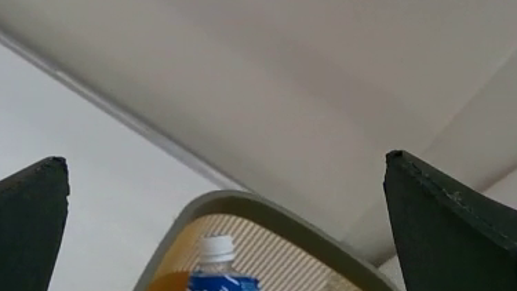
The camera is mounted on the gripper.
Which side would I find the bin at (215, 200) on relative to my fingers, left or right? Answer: left
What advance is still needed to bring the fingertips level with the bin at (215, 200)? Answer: 0.139 m
